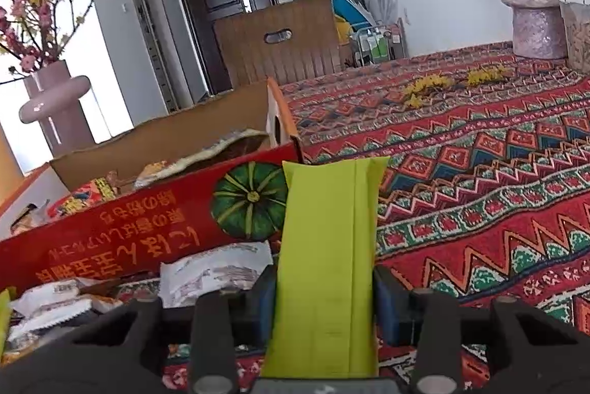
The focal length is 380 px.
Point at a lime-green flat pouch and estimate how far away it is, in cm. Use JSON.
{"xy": [328, 255], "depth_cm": 12.3}
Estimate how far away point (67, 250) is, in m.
0.23
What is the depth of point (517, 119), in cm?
35.7
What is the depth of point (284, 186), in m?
0.25
